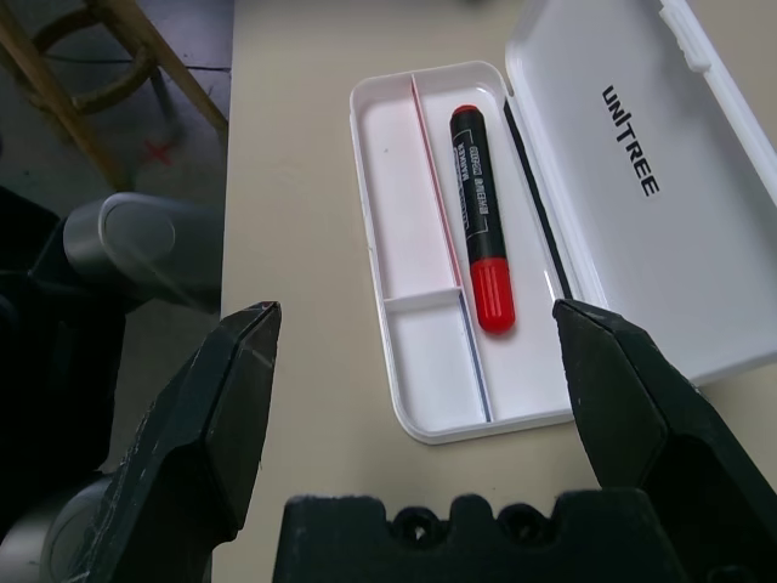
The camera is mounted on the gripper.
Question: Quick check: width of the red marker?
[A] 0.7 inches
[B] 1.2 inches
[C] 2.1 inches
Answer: A

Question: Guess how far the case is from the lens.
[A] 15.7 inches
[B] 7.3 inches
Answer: B

